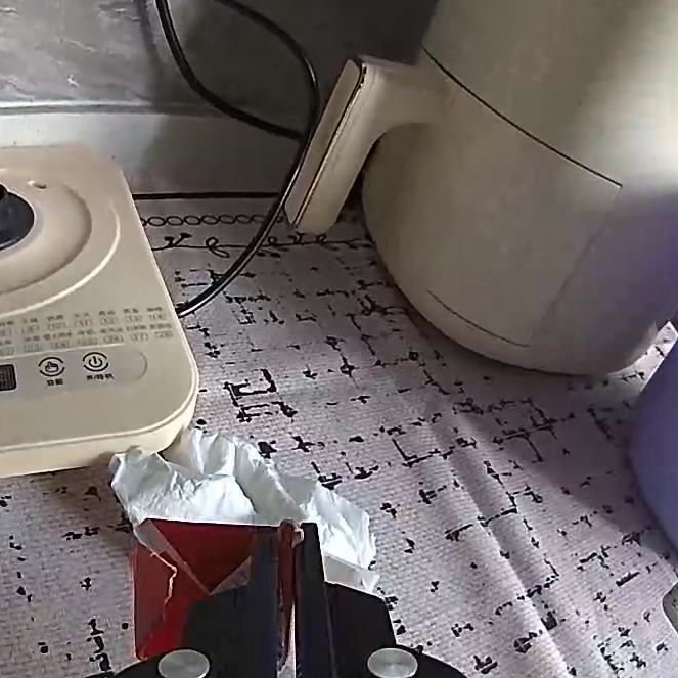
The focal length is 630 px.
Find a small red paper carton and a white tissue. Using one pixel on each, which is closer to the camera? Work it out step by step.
Small red paper carton: at (185, 562), depth ~ 13.3 cm
White tissue: at (208, 480), depth ~ 22.3 cm
Compare the depths: 13.3 < 22.3
Closer to the camera: small red paper carton
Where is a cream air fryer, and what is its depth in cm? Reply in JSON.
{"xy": [583, 120], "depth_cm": 24.9}
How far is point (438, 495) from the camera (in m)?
0.28
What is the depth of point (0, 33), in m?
0.30
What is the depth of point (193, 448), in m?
0.24
